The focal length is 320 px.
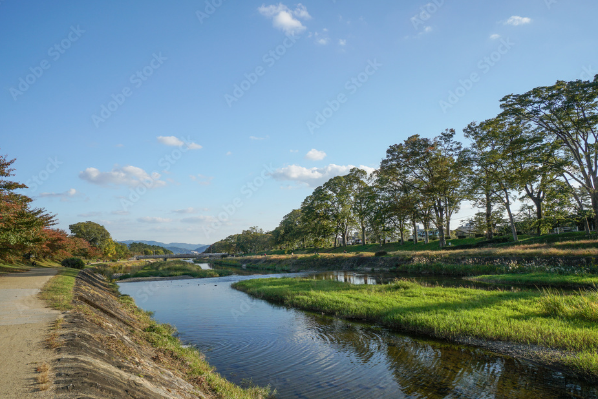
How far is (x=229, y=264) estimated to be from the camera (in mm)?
73795

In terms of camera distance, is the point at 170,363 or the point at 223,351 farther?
the point at 223,351

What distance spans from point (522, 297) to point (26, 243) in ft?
78.2

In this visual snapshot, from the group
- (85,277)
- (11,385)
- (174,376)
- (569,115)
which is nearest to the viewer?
(11,385)

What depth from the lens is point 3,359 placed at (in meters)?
5.37

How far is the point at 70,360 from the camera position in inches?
213

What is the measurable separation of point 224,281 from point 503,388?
32.6 meters

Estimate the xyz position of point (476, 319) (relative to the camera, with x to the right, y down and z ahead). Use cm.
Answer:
(643, 433, 1138)

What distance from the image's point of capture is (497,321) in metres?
11.0

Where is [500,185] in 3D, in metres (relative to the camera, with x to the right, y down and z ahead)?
(24.17, -1.60, 37.71)

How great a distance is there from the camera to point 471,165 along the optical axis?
40.3 metres

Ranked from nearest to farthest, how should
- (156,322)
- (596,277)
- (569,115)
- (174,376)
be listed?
(174,376) < (156,322) < (596,277) < (569,115)

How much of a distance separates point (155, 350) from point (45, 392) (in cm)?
497

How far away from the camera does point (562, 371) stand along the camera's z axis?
25.3 ft

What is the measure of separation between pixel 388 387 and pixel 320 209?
60.5m

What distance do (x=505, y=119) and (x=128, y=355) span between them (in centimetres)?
3891

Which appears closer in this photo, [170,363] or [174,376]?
[174,376]

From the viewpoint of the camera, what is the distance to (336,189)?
6667 cm

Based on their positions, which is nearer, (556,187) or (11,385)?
(11,385)

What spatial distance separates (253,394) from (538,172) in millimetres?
35525

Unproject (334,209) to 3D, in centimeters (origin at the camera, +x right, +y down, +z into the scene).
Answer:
(765, 227, 6749)

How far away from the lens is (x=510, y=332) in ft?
32.6

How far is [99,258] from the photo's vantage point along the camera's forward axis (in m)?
68.6
